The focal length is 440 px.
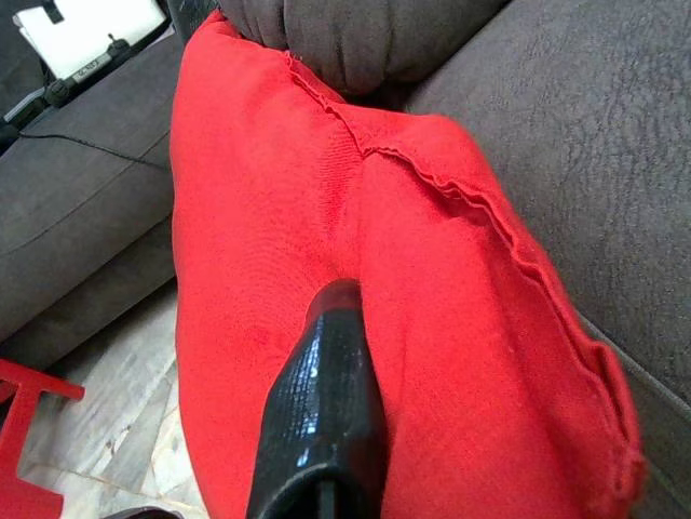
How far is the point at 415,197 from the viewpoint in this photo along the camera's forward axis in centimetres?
8.4

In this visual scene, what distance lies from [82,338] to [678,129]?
3.712 ft

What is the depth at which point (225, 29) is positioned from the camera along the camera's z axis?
0.300 m

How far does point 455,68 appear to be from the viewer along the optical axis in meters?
0.231

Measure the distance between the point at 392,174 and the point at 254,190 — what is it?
0.205 ft

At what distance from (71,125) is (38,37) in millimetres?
338

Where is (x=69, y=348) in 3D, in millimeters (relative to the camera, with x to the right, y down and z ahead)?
(-630, 218, 990)

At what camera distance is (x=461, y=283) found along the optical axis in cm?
6.4

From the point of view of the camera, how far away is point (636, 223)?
0.413 feet

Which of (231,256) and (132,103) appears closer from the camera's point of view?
(231,256)

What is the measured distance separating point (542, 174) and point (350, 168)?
0.271 feet

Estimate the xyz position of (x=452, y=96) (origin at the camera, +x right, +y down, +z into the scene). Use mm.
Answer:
(54, -79, 220)

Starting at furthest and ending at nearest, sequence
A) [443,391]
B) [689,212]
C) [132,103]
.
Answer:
[132,103] > [689,212] > [443,391]

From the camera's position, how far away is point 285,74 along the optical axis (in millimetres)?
186

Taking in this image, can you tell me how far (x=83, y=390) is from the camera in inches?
39.74

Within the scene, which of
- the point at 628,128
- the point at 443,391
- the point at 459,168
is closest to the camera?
the point at 443,391

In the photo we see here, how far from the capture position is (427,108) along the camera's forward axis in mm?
234

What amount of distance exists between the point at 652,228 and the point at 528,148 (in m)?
0.059

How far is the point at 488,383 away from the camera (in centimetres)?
5.6

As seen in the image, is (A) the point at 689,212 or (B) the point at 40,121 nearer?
(A) the point at 689,212

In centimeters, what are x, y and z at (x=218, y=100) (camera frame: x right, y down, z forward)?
(-6.2, -7.5, 21.3)
